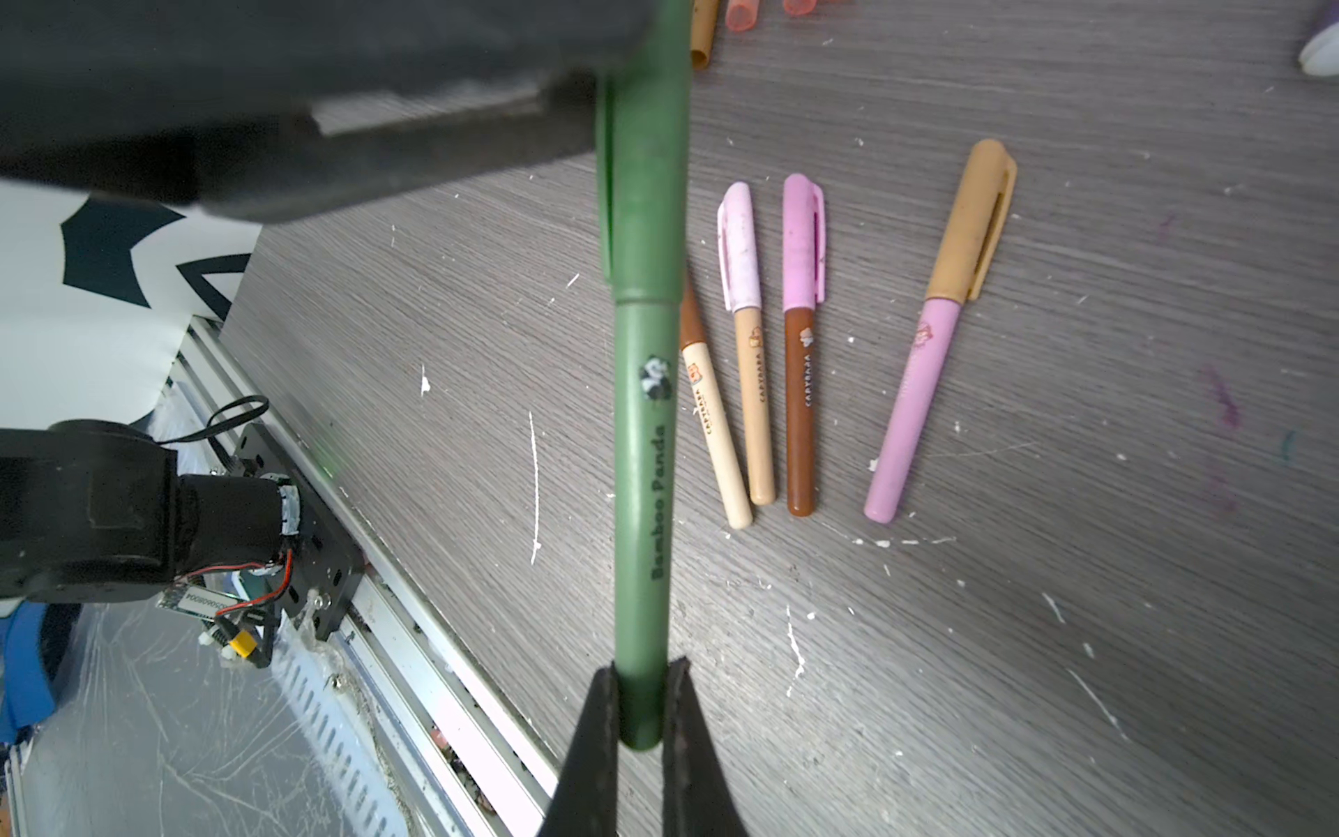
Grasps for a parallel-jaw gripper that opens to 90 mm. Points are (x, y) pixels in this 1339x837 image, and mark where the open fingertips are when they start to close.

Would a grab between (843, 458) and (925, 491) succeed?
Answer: No

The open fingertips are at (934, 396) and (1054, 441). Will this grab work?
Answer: No

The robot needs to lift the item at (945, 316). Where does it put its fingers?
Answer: [[885, 329], [985, 347]]

